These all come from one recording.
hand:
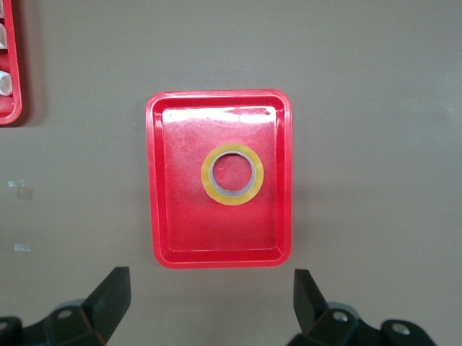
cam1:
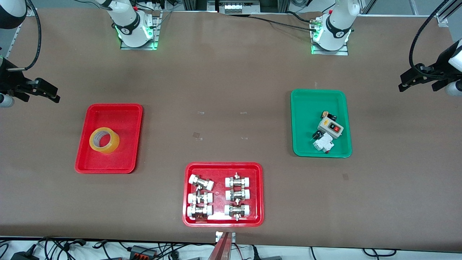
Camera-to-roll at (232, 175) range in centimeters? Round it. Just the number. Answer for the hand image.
55
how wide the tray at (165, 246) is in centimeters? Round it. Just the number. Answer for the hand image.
26
